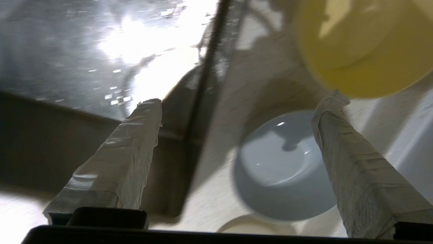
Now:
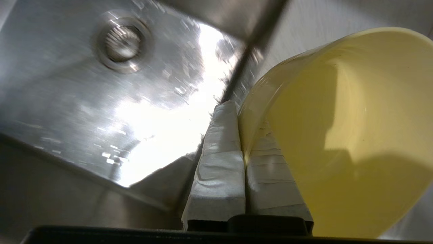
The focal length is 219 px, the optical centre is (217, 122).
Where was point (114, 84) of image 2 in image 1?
[89, 17]
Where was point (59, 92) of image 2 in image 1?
[33, 37]
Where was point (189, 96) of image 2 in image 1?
[178, 18]
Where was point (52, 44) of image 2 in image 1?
out of view
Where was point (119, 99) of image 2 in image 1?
[101, 35]
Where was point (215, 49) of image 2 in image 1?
out of view
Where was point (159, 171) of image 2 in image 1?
[164, 104]
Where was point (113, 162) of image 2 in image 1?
[119, 102]
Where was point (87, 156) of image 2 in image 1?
[90, 100]
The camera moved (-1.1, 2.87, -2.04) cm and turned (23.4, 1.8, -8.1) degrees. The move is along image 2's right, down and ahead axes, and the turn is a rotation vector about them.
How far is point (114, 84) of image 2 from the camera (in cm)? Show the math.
In image 1: (89, 17)
Lens distortion: small
Without the rotation = (89, 17) rotated by (-23.4, -1.8, 8.1) degrees = (103, 97)
Shift in y = 97 - 84 = 13 px
Pixels from centre = 97 - 122 = -25 px
Depth = (focal length * move down - pixels from centre * move ahead) / shift = (219 * 2.87 - (-25) * (-2.04)) / 13 = (628.53 - 51) / 13 = 577.53 / 13 = 44.4 cm
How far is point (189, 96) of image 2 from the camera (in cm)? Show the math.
In image 1: (178, 18)
Lens distortion: small
Without the rotation = (178, 18) rotated by (-23.4, -1.8, 8.1) degrees = (183, 109)
Shift in y = 109 - 96 = 13 px
Pixels from centre = 109 - 122 = -13 px
Depth = (focal length * move down - pixels from centre * move ahead) / shift = (219 * 2.87 - (-13) * (-2.04)) / 13 = (628.53 - 26.52) / 13 = 602.01 / 13 = 46.3 cm
